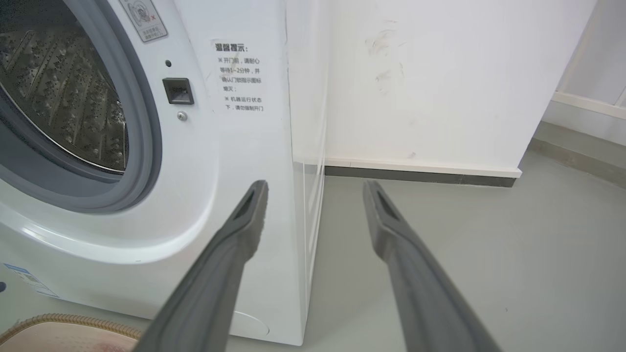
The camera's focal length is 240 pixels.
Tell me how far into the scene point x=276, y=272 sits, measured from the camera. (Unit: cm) 30.9 cm or so.
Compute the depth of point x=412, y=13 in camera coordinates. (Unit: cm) The depth is 62.6 cm.
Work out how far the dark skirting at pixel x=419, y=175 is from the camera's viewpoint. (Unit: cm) I'd estimate 87.7 cm.
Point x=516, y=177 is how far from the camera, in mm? 820 mm.
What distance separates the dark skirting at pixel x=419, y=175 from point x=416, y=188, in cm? Around 5.1 cm.
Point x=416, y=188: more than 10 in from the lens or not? yep
